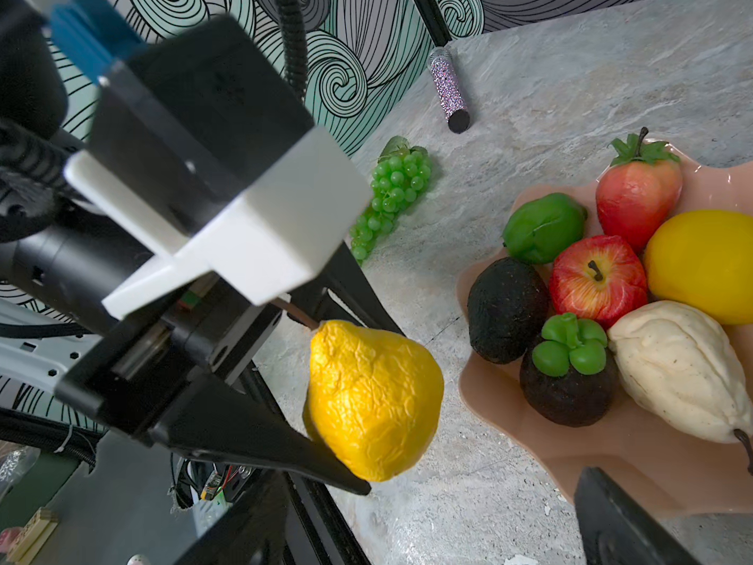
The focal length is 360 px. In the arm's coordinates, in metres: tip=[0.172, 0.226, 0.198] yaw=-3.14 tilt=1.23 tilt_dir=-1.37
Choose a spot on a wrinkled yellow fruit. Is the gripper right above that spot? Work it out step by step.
Wrinkled yellow fruit: pixel (374, 399)
Going straight down, the gripper lands at: (575, 558)
Gap right in the picture ≈ -0.024 m
Gap up in the picture ≈ 0.030 m
Picture right, in the arm's axes = (cos(yaw), sin(yaw)) = (cos(-3.14), sin(-3.14)) = (-1.000, -0.002)
Picture up, in the arm's axes = (-sin(yaw), cos(yaw)) = (0.002, -1.000)
Move = gap right × picture right + gap up × picture up = -0.024 × (-1.000, -0.002) + 0.030 × (0.002, -1.000) = (0.024, -0.030) m
Target = tip + move = (0.172, 0.226) + (0.024, -0.030) = (0.196, 0.196) m
Length of the move = √(0.024² + (-0.030)²) = 0.038 m
Lined up (within 0.02 m)? 0.038 ≥ 0.02, so no
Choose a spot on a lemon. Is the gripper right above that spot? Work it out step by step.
Lemon: pixel (724, 264)
Going straight down, the gripper lands at: (575, 558)
Gap right in the picture ≈ 0.128 m
Gap up in the picture ≈ 0.115 m
Picture right, in the arm's axes = (cos(yaw), sin(yaw)) = (cos(-3.14), sin(-3.14)) = (-1.000, -0.002)
Picture up, in the arm's axes = (-sin(yaw), cos(yaw)) = (0.002, -1.000)
Move = gap right × picture right + gap up × picture up = 0.128 × (-1.000, -0.002) + 0.115 × (0.002, -1.000) = (-0.128, -0.115) m
Target = tip + move = (0.172, 0.226) + (-0.128, -0.115) = (0.044, 0.111) m
Length of the move = √((-0.128)² + (-0.115)²) = 0.172 m
Lined up (within 0.02 m)? 0.172 ≥ 0.02, so no
